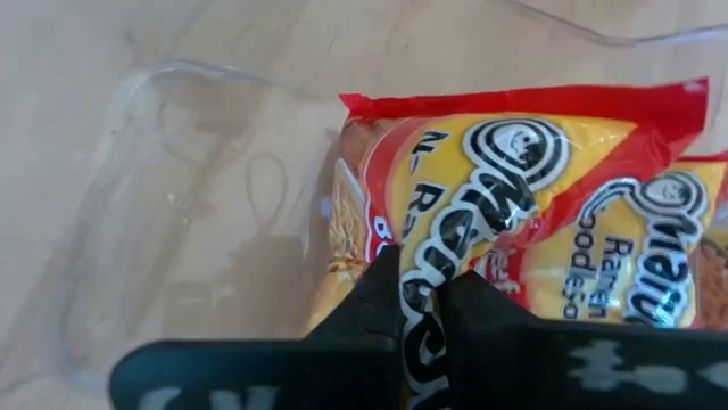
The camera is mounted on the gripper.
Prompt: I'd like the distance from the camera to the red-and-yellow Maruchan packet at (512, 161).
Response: approximately 8.6 centimeters

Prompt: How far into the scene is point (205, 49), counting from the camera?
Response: approximately 17.3 centimeters

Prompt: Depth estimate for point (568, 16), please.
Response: approximately 24.1 centimeters

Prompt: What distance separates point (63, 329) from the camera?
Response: approximately 14.0 centimeters

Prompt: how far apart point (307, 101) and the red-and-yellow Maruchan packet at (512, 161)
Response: approximately 12.2 centimeters

